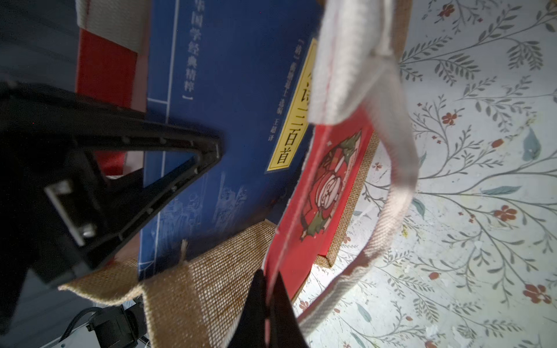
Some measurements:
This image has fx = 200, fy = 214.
Question: Do you know how far the fingertips are from the yellow label located at (294, 127) (centimetres)?
Answer: 11

